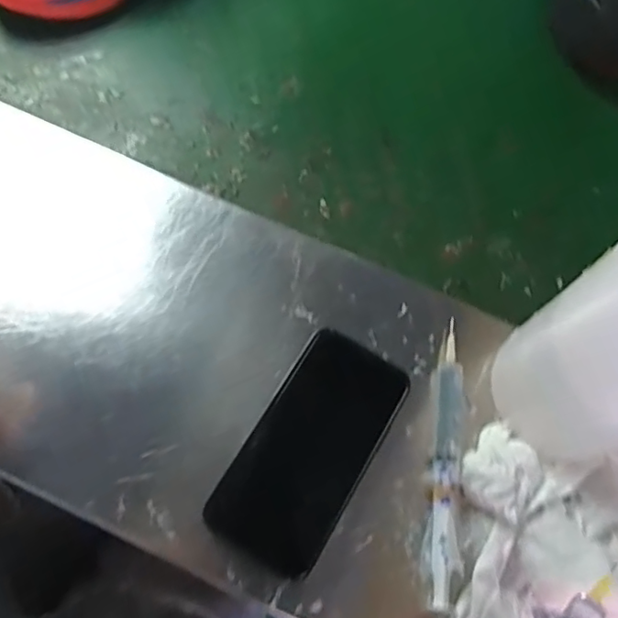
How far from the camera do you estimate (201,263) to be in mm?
420

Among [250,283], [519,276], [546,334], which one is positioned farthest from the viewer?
[519,276]

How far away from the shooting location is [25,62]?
20.10 inches

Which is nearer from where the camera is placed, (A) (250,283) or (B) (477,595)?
(B) (477,595)

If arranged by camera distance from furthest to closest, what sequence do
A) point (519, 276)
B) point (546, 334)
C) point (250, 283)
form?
point (519, 276) > point (250, 283) > point (546, 334)

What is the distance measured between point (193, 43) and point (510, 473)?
445 mm

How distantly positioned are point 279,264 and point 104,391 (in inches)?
5.84

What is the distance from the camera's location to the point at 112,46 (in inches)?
20.73

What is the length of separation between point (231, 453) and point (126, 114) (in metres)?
0.31

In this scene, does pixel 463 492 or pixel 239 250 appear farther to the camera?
pixel 239 250

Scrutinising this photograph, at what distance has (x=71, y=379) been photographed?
38.3 centimetres

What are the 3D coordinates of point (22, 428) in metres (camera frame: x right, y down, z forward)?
(-0.182, 0.076, 0.371)

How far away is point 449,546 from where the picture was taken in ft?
1.11

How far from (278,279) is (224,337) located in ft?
0.19

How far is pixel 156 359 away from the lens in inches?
15.47

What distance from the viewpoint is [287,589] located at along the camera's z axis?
346mm

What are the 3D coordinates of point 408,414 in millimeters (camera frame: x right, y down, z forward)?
(66, 71, 388)

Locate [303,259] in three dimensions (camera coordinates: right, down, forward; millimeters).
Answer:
(-4, -37, 425)

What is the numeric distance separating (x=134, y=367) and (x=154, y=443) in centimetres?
5.3

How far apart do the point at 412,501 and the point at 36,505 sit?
13.07 inches

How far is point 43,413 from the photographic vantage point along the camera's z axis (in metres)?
0.38

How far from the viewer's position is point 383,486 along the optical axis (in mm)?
370

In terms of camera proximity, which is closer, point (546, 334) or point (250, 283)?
point (546, 334)
